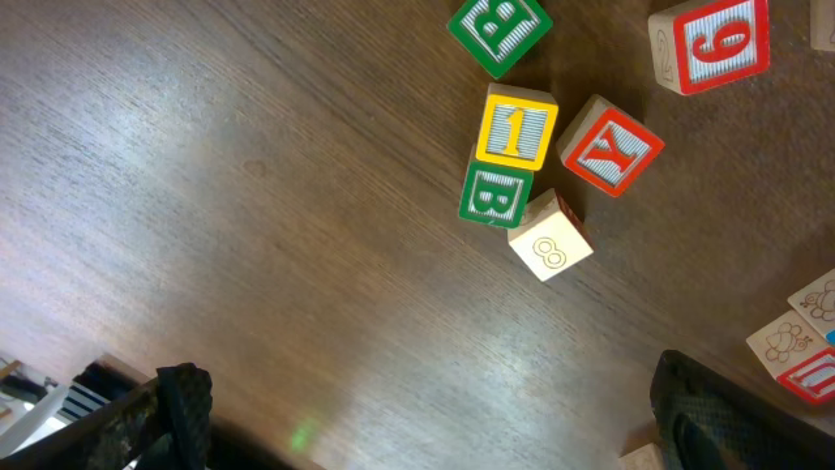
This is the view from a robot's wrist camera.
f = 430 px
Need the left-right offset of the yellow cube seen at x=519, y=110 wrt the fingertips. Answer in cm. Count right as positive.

+4.4

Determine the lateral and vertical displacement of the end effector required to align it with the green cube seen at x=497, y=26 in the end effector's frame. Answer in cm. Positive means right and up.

[+3.2, +7.3]

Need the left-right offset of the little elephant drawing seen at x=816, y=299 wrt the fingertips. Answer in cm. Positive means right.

+20.5

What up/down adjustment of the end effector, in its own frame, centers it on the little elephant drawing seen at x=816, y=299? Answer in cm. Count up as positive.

-5.2

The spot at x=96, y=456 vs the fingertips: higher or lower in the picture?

lower

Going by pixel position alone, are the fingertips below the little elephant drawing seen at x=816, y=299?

yes

